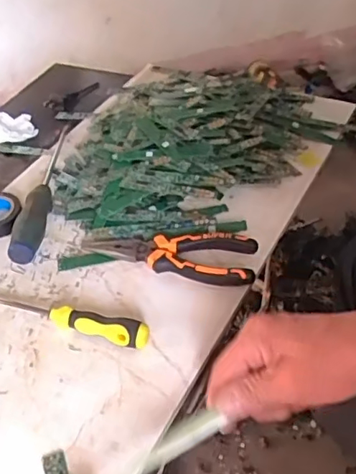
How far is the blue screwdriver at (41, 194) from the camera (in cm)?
59.4
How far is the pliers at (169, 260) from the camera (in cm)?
51.0
